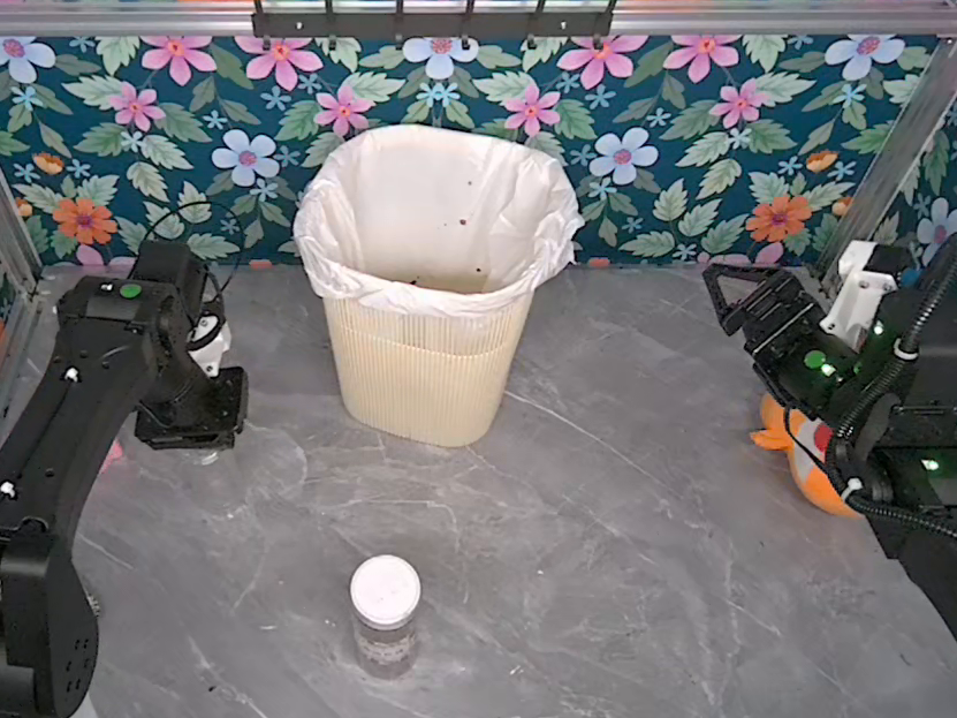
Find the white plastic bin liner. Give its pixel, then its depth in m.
(418, 218), 0.987 m
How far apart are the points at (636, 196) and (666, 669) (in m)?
0.62
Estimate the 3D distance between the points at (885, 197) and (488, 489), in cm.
67.4
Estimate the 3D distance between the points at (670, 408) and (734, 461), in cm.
9.8
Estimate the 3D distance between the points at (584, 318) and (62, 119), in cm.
73.4
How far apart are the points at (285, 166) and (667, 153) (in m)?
0.51
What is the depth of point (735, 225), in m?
1.21
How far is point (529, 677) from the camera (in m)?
0.87
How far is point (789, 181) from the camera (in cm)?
114.7
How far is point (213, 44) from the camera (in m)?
0.99
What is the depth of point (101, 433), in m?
0.56
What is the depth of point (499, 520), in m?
0.98
